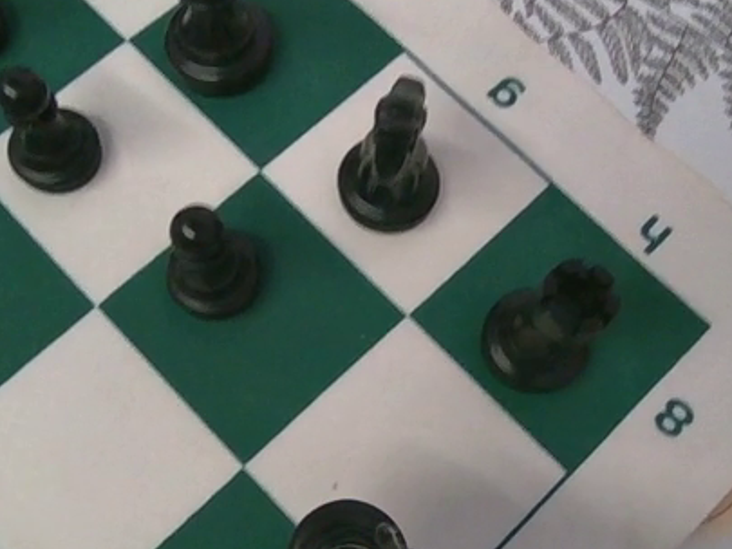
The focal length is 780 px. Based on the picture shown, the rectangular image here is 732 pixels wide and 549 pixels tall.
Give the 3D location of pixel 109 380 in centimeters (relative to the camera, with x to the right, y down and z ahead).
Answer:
(-4.2, 1.7, 12.6)

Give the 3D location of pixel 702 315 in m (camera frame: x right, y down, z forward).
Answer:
(0.058, 0.007, 0.136)

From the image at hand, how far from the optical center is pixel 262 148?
0.464ft

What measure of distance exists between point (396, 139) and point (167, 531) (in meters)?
0.069

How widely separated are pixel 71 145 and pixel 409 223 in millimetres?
59

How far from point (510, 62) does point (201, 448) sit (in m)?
0.091

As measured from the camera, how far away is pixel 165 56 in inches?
5.77

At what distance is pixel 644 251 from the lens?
139 mm

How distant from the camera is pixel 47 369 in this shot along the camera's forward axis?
0.126 meters

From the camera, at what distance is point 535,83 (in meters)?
0.149

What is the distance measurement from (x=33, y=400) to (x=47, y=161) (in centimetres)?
4.0

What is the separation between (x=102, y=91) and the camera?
143 mm

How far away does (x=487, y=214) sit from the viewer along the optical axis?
0.458 feet

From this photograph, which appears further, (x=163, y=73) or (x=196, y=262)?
(x=163, y=73)

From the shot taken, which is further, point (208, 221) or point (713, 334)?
point (713, 334)

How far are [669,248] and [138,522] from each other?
0.334 ft

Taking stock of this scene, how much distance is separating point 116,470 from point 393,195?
0.205 feet

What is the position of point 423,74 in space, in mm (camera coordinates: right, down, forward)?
(11, -37, 148)

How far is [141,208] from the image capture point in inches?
5.36

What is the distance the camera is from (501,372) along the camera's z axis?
5.02 inches
